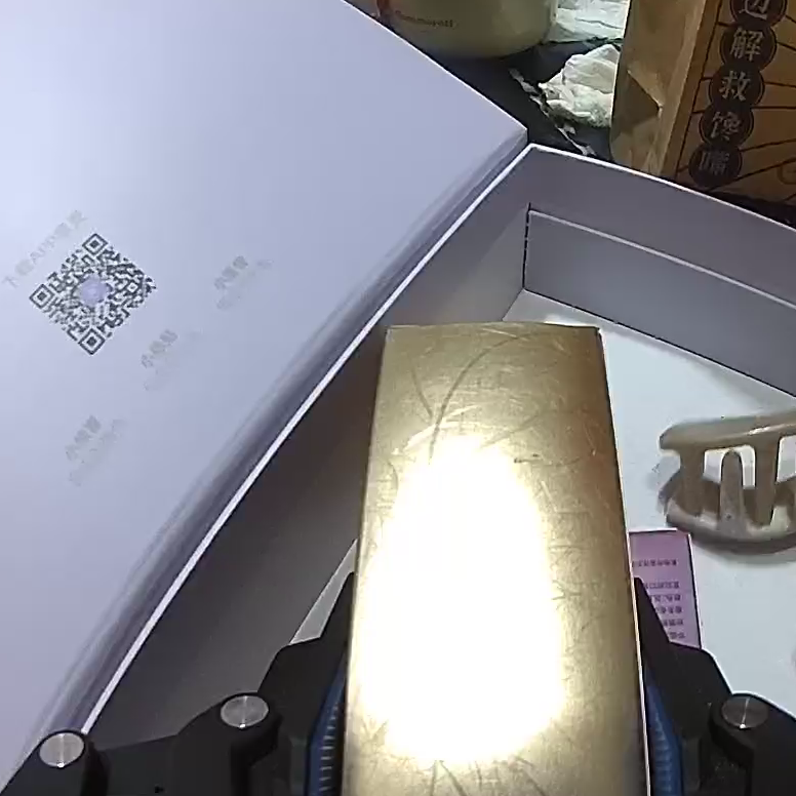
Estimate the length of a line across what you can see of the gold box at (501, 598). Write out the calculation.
True size ≈ 4.3 cm
Opposite edges: (355, 598), (633, 598)
Size in pixels = 633 − 355 = 278 px
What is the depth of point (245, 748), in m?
0.068
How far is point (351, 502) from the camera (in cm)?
14.1
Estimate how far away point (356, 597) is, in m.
0.093
